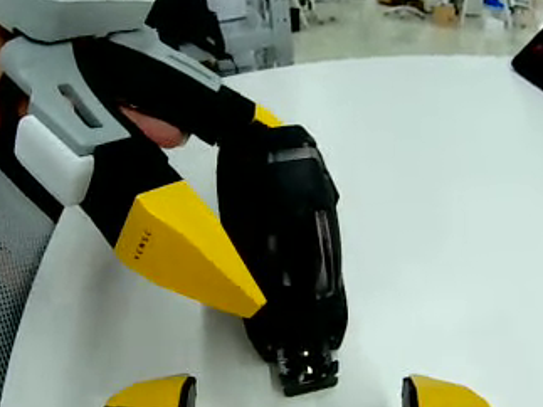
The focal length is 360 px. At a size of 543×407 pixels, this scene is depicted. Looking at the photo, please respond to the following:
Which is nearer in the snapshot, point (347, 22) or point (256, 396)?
point (256, 396)

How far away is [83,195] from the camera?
101 mm

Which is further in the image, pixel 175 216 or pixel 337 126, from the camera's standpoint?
pixel 337 126

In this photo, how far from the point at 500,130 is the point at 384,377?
276 millimetres

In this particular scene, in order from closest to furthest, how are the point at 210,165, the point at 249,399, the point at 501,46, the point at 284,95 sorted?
the point at 249,399, the point at 210,165, the point at 284,95, the point at 501,46

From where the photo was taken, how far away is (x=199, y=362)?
0.547ft

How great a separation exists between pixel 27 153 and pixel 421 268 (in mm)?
199

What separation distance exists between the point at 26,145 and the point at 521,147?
356 mm

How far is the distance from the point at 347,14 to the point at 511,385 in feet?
14.89

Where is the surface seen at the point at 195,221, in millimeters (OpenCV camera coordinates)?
(-23, 5, 106)

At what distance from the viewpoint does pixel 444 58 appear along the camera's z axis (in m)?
0.48

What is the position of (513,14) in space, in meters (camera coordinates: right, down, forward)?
(3.050, -2.452, 3.307)

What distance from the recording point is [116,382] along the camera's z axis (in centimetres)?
16.0

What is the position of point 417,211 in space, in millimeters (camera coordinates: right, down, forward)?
(99, 5, 228)

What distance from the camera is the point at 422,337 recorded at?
15.9 cm

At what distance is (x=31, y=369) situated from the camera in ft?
0.54

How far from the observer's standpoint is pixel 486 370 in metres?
0.13

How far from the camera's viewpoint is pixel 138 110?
0.16 meters

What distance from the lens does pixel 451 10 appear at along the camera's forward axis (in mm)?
3323

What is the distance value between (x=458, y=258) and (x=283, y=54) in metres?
0.90

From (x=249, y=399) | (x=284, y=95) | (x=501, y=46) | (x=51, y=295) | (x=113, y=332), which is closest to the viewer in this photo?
(x=249, y=399)

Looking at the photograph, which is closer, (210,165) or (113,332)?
(113,332)

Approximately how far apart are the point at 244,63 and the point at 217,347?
41.75 inches
